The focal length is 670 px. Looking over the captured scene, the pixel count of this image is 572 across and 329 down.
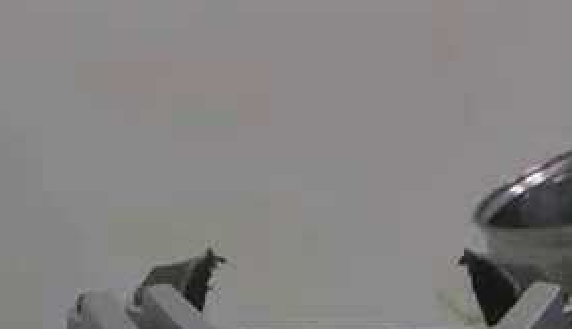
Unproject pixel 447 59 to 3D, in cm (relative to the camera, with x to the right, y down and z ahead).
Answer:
(15.3, -9.9, 62.2)

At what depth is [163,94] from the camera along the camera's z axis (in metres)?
0.645

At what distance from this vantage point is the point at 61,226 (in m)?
0.672

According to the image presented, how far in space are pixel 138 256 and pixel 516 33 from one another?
1.389ft

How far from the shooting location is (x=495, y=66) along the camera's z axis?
2.032 ft

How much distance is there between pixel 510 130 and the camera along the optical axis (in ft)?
2.061

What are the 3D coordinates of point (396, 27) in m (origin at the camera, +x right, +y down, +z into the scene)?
(0.104, -0.129, 0.621)

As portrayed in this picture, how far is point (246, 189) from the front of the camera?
0.656 metres

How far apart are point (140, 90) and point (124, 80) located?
0.018 m

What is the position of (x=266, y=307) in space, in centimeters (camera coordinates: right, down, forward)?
(-1.9, 14.0, 67.5)

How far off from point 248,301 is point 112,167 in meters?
0.188

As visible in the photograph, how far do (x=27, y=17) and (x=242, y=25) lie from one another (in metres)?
0.208

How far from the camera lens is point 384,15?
0.620 metres

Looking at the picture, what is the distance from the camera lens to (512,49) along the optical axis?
61.5 cm

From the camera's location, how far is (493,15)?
0.612 metres

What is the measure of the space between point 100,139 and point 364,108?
25.8 cm

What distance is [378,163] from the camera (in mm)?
644

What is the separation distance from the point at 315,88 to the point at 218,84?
94 millimetres
